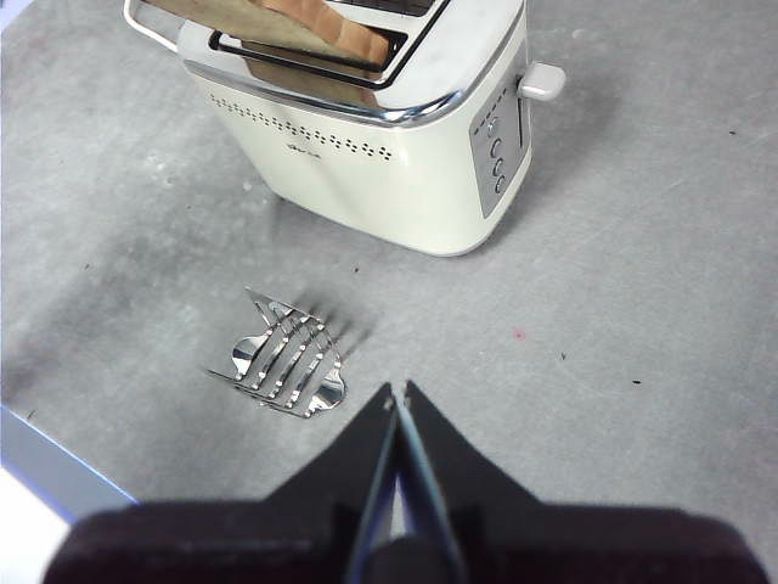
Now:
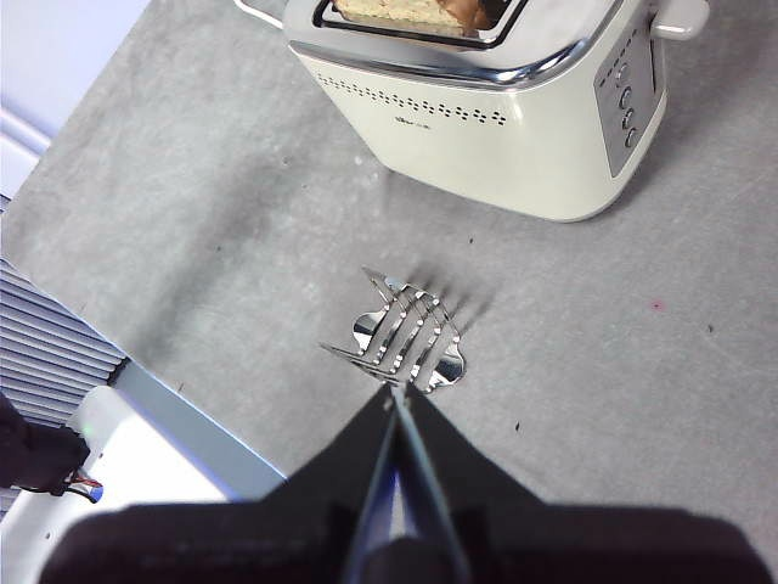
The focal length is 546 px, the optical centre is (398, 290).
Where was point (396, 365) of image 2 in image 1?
[275, 390]
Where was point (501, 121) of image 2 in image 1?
[387, 156]
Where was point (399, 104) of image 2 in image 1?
[292, 131]
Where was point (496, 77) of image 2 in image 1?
[384, 115]
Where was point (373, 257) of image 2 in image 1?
[258, 281]
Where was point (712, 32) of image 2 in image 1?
[570, 102]
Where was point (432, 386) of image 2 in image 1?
[311, 410]
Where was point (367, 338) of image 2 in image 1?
[246, 363]
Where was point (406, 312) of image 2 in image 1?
[289, 337]
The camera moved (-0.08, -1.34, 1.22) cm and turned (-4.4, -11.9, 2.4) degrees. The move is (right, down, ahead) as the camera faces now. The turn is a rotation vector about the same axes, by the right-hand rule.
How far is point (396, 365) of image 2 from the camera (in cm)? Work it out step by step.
Same point in image 1: (275, 390)
Lens distortion: small
With the camera's turn undone = (275, 390) rotated by (4.4, 11.9, -2.4) degrees = (394, 348)
Shift in y = 348 − 365 = -17 px
Pixels from centre = 348 − 290 = 58 px
Depth = (focal length × move down − pixels from centre × move ahead) ÷ shift = (546 × (-1.34) − 58 × 1.22) ÷ (-17) = (-731.64 − 70.76) ÷ (-17) = -802.4 ÷ (-17) = 47.2 cm
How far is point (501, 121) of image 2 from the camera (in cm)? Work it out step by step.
Same point in image 1: (387, 156)
Lens distortion: small
With the camera's turn undone = (387, 156) rotated by (4.4, 11.9, -2.4) degrees = (496, 106)
Shift in y = 106 − 121 = -15 px
Pixels from centre = 106 − 290 = -184 px
Depth = (focal length × move down − pixels from centre × move ahead) ÷ shift = (546 × (-1.34) − (-184) × 1.22) ÷ (-15) = (-731.64 − (-224.48)) ÷ (-15) = -507.16 ÷ (-15) = 33.8 cm
